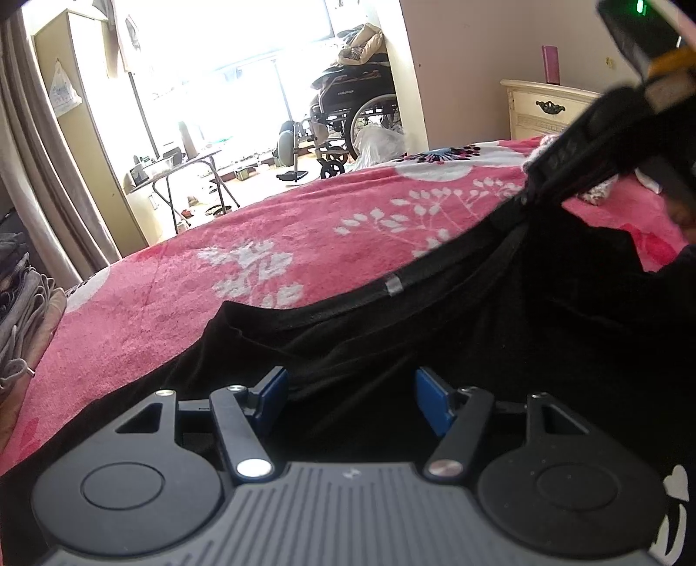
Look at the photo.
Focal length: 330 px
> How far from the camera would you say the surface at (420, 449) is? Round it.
13 centimetres.
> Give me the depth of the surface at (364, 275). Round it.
Looks like 25 centimetres.
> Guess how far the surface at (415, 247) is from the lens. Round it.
Somewhere near 26 centimetres.
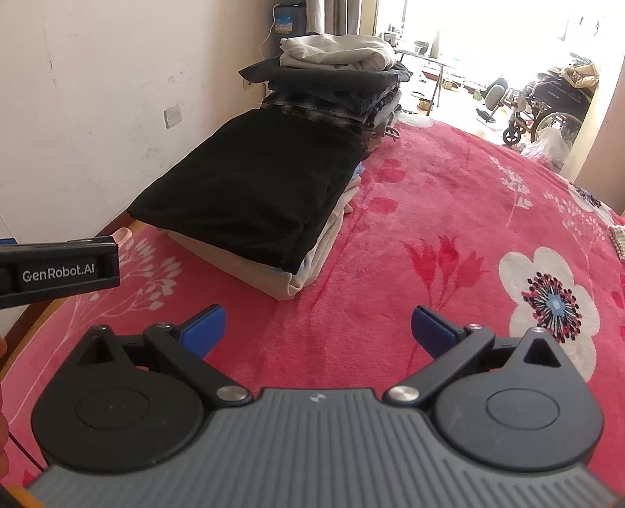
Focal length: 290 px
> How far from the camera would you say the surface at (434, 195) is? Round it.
46 centimetres.
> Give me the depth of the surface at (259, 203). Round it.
Looks like 27 centimetres.
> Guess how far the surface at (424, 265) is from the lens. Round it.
Somewhere near 35 centimetres.
